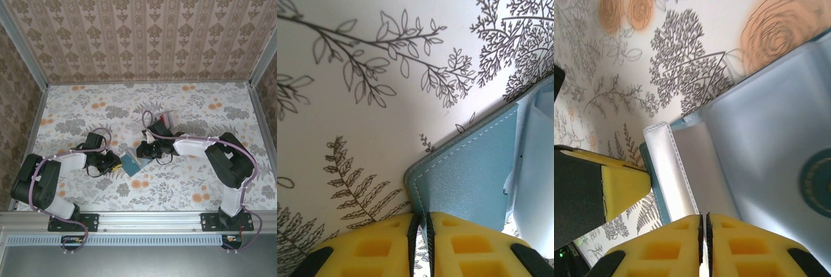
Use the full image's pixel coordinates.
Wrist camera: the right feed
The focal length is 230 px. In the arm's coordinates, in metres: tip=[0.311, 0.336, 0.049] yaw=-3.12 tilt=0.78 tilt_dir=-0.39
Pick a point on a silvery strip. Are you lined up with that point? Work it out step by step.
Silvery strip: at (669, 173)
Where the gripper would land if lowered straight down: (742, 201)
Error right in the image ≈ -0.037 m
Error up in the image ≈ 0.012 m
Image right, in the arm's axes = (cos(yaw), sin(yaw)) = (cos(-3.12), sin(-3.12)) = (-1.000, -0.022)
Image up, in the arm's axes = (-sin(yaw), cos(yaw)) = (0.022, -1.000)
Move = error right × image right + error up × image up = -0.037 × (-1.000, -0.022) + 0.012 × (0.022, -1.000) = (0.037, -0.011) m
Goal = tip + move = (0.311, 0.336) + (0.037, -0.011) = (0.348, 0.325) m
Length of the move = √(0.037² + (-0.011)²) = 0.039 m
Lined up (within 0.02 m)? 0.039 ≥ 0.02, so no
